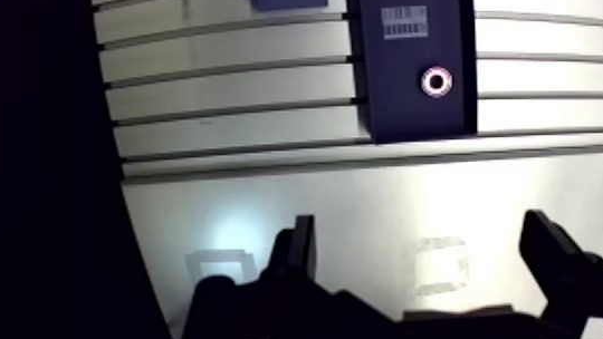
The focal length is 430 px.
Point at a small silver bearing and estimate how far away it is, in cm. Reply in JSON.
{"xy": [437, 81], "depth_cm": 48.2}
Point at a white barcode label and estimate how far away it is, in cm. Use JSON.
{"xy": [404, 22], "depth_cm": 45.5}
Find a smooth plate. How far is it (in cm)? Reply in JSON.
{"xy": [319, 200], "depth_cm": 53.3}
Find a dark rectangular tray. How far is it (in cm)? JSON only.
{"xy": [415, 110], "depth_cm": 49.6}
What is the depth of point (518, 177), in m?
0.536
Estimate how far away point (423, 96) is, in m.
0.490
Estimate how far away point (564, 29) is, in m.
0.468
